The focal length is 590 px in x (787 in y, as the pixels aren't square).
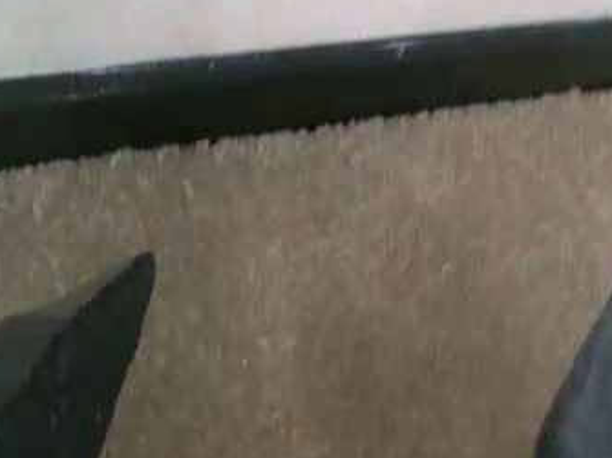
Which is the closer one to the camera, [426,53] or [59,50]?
[59,50]

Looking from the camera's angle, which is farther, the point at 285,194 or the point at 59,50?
the point at 285,194

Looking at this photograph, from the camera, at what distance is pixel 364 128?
375 mm

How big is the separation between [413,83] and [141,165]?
16.5 centimetres

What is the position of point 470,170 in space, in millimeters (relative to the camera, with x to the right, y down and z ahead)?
(107, -28, 380)

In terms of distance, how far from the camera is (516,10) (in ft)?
1.138

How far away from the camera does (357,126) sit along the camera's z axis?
374mm

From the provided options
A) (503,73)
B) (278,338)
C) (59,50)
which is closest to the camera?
(59,50)

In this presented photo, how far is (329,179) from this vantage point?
359mm

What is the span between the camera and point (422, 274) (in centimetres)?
35.1

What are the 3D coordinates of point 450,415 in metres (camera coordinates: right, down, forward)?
(0.082, 0.079, 0.327)

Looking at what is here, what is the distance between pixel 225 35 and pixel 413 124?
138mm

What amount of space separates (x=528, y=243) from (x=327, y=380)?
15.1cm

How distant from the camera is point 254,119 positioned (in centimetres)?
34.8

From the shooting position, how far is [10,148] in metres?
0.310

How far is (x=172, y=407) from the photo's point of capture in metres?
0.301

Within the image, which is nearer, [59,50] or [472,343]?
[59,50]

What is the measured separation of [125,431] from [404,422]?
14.7cm

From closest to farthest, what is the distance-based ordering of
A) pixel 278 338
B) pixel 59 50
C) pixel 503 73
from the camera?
pixel 59 50
pixel 278 338
pixel 503 73

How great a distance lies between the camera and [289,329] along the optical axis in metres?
0.325

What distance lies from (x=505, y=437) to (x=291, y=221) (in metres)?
0.155

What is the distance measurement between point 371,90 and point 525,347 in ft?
0.489

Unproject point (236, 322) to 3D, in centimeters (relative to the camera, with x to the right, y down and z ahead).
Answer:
(-3.7, 3.8, 32.1)
